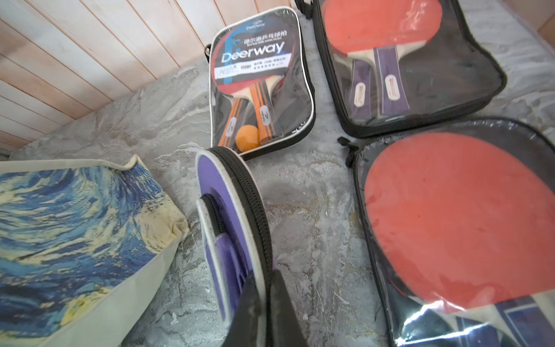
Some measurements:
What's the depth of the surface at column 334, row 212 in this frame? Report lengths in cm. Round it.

approx. 24 cm

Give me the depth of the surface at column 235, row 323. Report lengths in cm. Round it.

approx. 6 cm

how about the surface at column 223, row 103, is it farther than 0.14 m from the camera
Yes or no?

yes

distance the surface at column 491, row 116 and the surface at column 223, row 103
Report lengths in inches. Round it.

approx. 13 in

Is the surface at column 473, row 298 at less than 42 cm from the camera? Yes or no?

yes

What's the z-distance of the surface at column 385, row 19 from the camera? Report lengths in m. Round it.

approx. 0.28 m

